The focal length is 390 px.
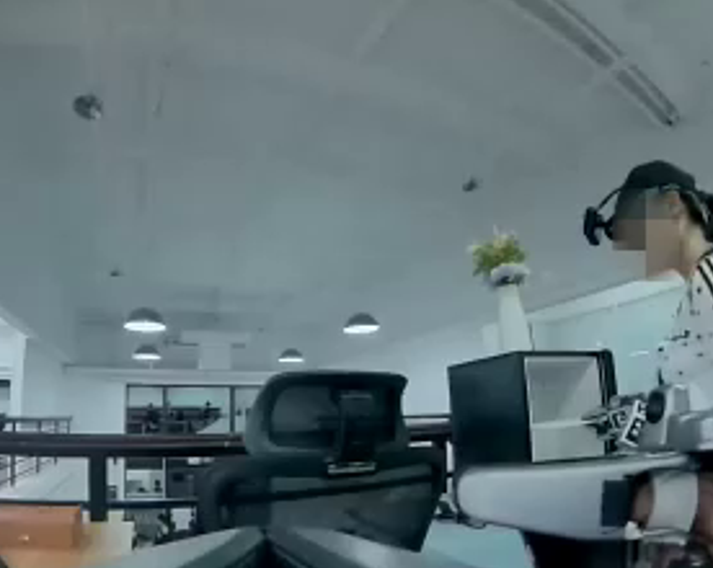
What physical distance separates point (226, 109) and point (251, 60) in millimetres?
508

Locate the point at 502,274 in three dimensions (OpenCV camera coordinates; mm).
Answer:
(490, -36, 1335)

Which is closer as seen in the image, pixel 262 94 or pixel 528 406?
pixel 528 406

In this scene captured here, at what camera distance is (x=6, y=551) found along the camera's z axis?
51.3cm

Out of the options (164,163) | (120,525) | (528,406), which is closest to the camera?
(120,525)

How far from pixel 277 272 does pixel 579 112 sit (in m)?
4.15

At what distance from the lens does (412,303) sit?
20.346 ft

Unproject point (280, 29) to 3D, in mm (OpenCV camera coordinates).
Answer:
(-459, -1840, 2575)

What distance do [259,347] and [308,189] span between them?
4.34 m

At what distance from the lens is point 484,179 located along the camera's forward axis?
4426mm

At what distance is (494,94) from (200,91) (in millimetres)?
2477

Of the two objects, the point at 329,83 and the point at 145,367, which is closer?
the point at 329,83

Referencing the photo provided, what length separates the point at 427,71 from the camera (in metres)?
3.10

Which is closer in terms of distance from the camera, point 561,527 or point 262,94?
point 561,527

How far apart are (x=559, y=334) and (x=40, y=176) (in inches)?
271.56

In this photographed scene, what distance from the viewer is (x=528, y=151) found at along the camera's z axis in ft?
13.43

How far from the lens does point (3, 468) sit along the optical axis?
3.12m

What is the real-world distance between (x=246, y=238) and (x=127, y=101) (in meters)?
2.30

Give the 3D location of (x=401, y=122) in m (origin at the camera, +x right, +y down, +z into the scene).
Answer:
(0.441, -1.464, 3.567)

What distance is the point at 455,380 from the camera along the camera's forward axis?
1.39m

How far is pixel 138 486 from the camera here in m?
6.13

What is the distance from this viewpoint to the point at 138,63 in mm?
2464

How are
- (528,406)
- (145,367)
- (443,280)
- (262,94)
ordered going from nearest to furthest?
1. (528,406)
2. (262,94)
3. (443,280)
4. (145,367)
